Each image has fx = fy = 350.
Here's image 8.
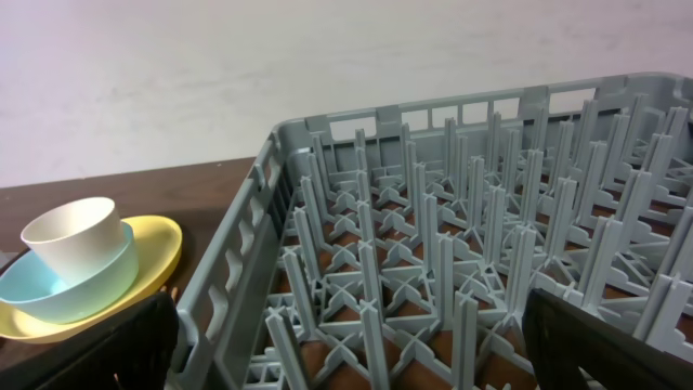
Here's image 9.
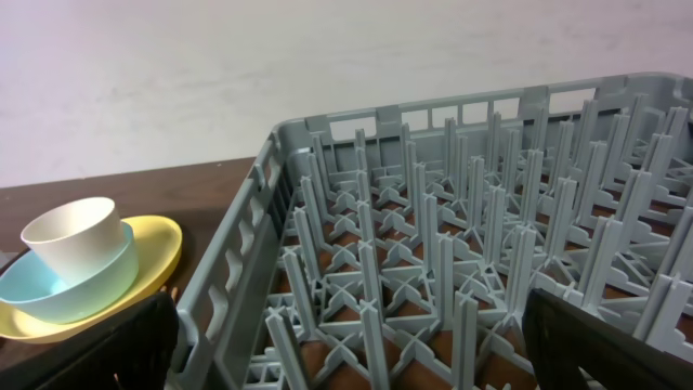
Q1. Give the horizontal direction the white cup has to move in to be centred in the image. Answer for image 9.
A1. Right.

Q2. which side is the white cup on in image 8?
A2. Left.

